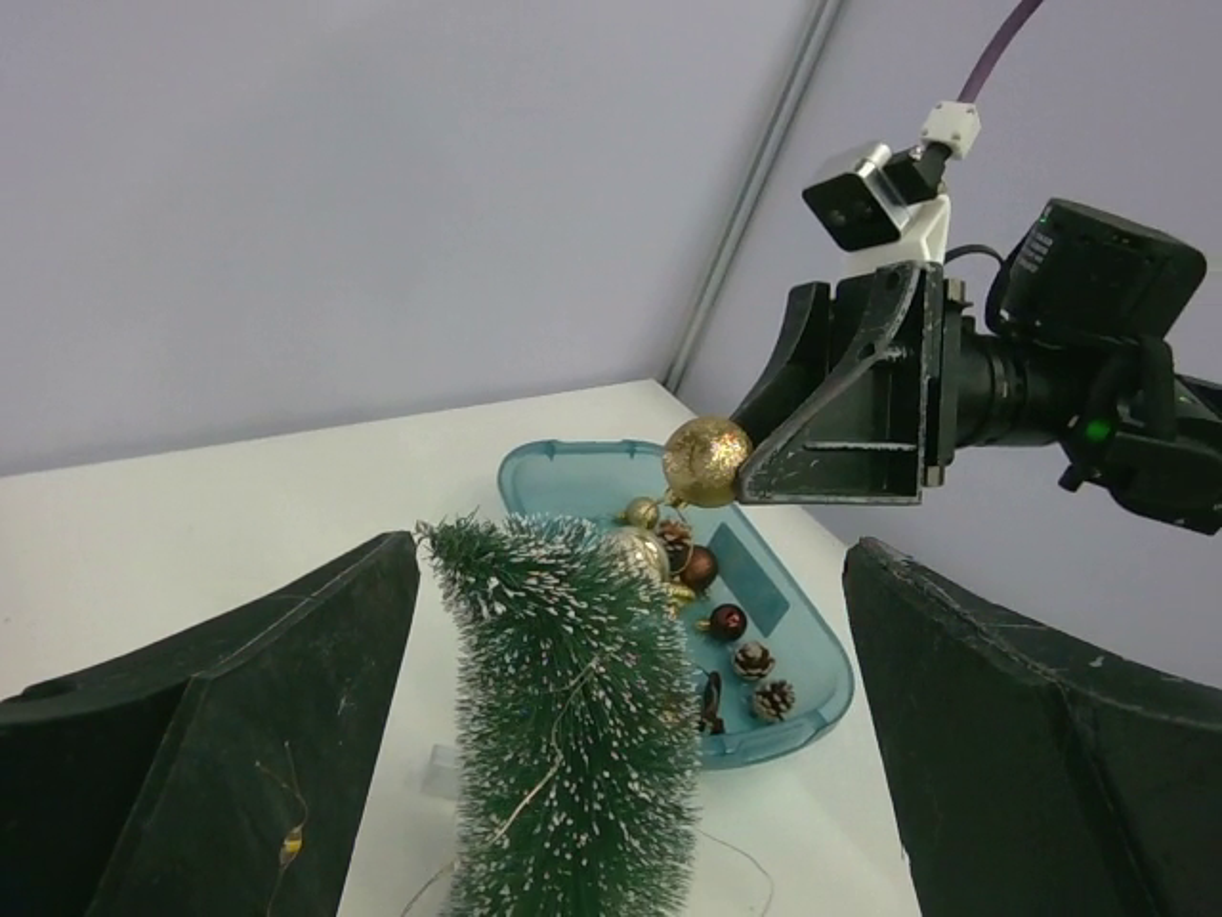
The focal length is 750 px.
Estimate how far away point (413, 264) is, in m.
0.768
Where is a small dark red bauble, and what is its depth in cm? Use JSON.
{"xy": [697, 574], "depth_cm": 75.5}
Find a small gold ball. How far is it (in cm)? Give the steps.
Location: (707, 453)
Opposite edges: (707, 417), (707, 507)
Size in pixels = 507 - 417 = 90 px
Actual size ~ 3.6 cm
Distance = focal length * actual size / size in pixels = 750 * 3.6 / 90 = 30.0 cm
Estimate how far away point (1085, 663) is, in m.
0.083
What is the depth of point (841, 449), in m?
0.309
